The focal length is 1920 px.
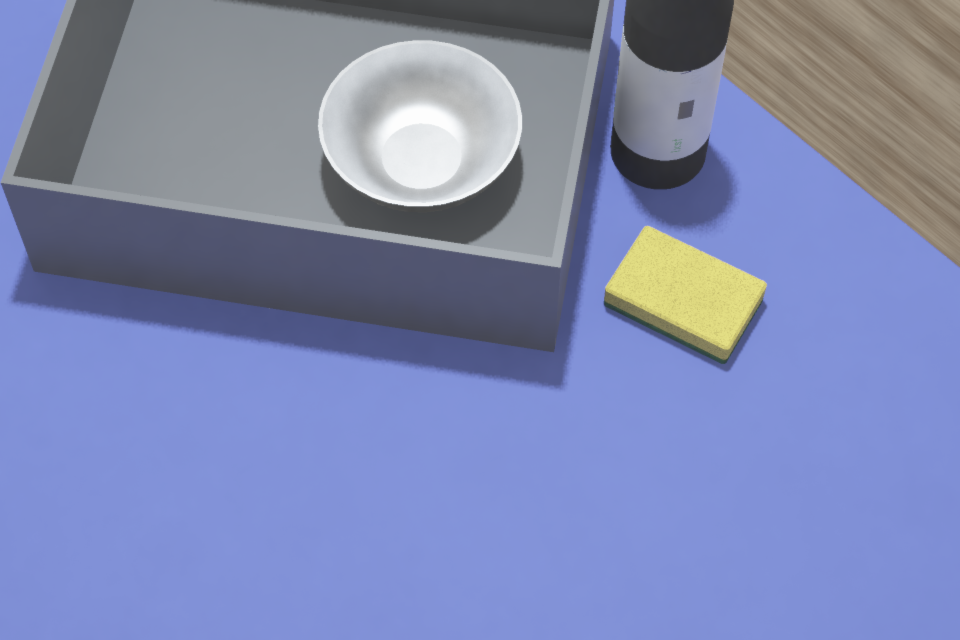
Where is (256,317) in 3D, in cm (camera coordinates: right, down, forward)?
(-16.8, -0.2, 144.2)

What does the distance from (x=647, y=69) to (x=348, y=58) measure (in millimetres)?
292

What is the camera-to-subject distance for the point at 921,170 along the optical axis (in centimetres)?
195.6

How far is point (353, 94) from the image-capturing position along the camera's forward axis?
1506 millimetres

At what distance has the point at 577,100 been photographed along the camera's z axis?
5.055 ft

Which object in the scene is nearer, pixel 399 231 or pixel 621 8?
pixel 399 231

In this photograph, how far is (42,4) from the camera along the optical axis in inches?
62.65

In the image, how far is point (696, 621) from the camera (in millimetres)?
1323

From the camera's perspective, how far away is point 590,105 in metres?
1.399

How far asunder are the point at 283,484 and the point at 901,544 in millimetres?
439

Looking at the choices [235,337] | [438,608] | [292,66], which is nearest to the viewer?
[438,608]

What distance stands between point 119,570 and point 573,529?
31.9 cm

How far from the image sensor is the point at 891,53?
6.150ft

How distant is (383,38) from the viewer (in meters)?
1.571

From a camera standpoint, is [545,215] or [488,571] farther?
[545,215]

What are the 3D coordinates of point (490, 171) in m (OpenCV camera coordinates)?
(0.008, -0.114, 1.482)

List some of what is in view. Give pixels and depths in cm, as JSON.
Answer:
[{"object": "bowl", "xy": [420, 125], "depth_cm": 152.3}]

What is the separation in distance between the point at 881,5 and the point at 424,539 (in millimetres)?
790
